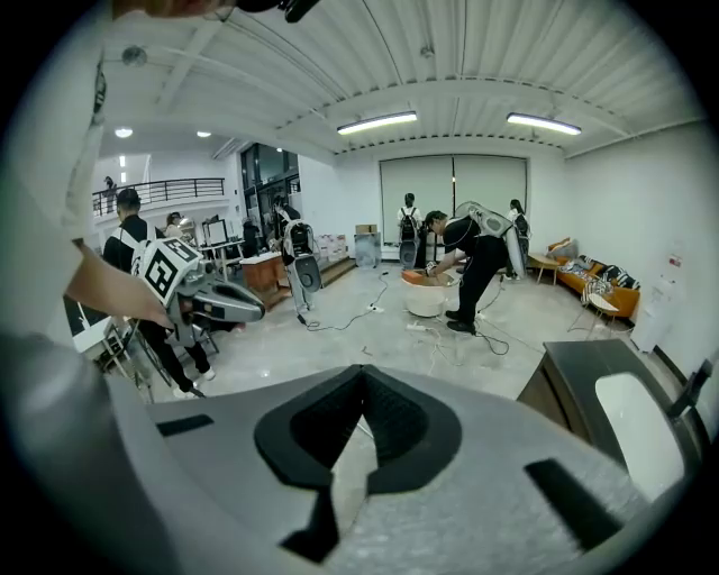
Measured from the camera, the surface at (360, 204) sits behind the surface at (472, 337) by 278 centimeters.
In this image, the depth of the surface at (446, 180) is roughly 338 centimeters.
By my estimate, the surface at (388, 277) is 338 centimeters from the camera.
In the depth comparison of the surface at (495, 293) and the surface at (419, 171), the closer one is the surface at (495, 293).
The range from the camera to the surface at (369, 261) is 415 centimeters.
The distance of the surface at (360, 204) from the surface at (419, 171) is about 172 centimeters.
The segment joining the surface at (495, 293) and the surface at (446, 180) has a length of 277 centimeters.
